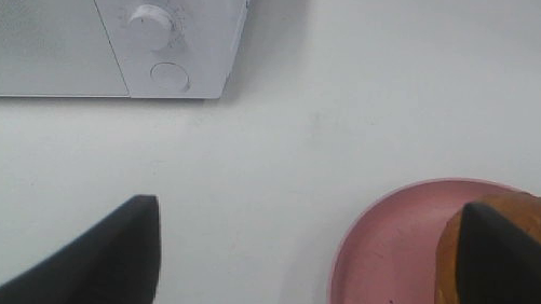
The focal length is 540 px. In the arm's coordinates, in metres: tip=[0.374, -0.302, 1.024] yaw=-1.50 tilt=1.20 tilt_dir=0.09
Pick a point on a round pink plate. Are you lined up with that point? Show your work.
Round pink plate: at (384, 277)
Where the gripper would land if it went straight down: below the image
Gap right in the image ~ 0.048 m
Gap up in the image ~ 0.137 m
Image right, in the arm's axes = (cos(yaw), sin(yaw)) = (cos(-1.50), sin(-1.50)) = (0.071, -0.997)
Image up, in the arm's axes = (-sin(yaw), cos(yaw)) = (0.997, 0.071)
Move = gap right * image right + gap up * image up = 0.048 * (0.071, -0.997) + 0.137 * (0.997, 0.071) = (0.140, -0.038) m
Target = tip + move = (0.374, -0.302) + (0.140, -0.038) = (0.514, -0.340) m
Distance to move = sqrt(0.140**2 + (-0.038)**2) = 0.145 m
Lined up (within 0.02 m)? 0.145 >= 0.02, so no
